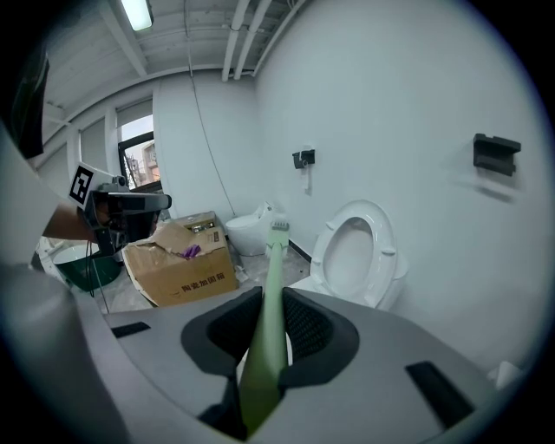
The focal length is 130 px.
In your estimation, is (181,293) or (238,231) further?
(238,231)

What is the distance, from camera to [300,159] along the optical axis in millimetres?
975

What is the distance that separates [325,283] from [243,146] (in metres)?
2.013

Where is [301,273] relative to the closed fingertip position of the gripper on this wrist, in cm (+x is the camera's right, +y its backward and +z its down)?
(27.9, -114.7, 43.8)

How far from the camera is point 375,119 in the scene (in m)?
0.453

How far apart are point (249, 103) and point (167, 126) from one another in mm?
1250

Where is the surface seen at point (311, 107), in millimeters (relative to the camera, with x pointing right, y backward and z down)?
(291, -795, -905)

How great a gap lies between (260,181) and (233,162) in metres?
0.506

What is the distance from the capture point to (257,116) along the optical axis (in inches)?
65.82

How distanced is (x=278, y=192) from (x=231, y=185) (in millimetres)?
756

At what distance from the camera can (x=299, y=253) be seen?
1.556 m

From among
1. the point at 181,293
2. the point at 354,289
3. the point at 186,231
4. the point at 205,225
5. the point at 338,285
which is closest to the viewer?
the point at 354,289

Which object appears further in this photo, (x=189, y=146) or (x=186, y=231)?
(x=189, y=146)

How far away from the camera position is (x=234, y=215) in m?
2.025

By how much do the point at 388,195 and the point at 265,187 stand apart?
176.0 centimetres

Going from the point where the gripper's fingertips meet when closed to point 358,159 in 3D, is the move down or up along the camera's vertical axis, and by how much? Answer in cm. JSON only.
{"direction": "up", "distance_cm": 42.5}

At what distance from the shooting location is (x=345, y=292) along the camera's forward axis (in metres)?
0.455

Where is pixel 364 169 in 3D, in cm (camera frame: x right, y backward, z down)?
(50.7, -61.7, -30.9)

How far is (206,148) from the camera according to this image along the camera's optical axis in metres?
1.590

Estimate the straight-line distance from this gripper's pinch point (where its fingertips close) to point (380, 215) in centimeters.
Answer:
43.2

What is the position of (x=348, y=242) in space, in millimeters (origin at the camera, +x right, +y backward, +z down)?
(312, -507, 75)

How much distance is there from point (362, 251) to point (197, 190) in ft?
6.594

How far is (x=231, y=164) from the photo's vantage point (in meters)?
1.788

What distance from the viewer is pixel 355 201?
17.24 inches

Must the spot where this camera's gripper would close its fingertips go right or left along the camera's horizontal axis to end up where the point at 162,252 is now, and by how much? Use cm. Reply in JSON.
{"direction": "left", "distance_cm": 79.0}

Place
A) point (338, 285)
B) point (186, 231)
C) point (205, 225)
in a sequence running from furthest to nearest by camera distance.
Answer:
point (205, 225) > point (186, 231) > point (338, 285)
